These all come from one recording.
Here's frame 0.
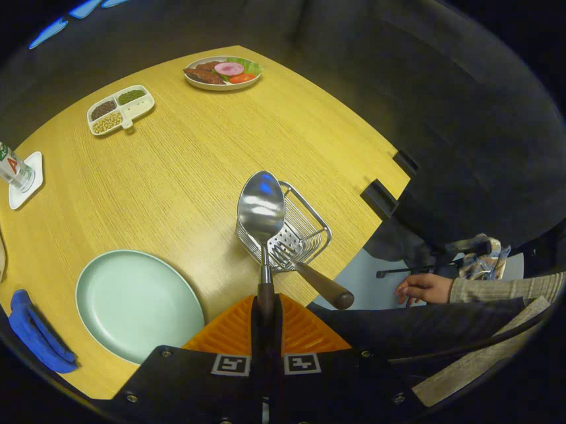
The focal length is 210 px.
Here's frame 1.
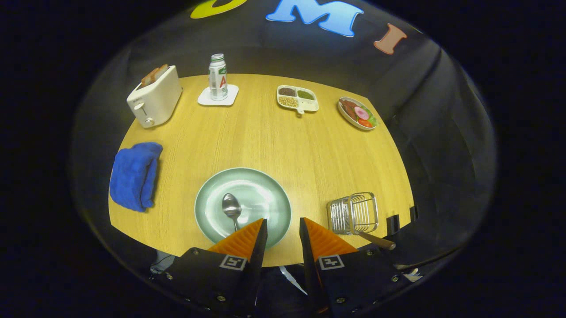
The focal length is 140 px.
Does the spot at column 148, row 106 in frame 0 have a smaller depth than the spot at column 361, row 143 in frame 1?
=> Yes
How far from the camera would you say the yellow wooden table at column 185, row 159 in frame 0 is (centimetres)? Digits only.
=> 33.7
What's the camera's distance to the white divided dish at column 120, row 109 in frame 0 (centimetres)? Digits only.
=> 31.5
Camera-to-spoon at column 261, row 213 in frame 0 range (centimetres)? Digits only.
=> 14.6
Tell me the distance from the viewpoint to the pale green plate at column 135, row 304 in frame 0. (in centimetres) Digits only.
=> 21.1
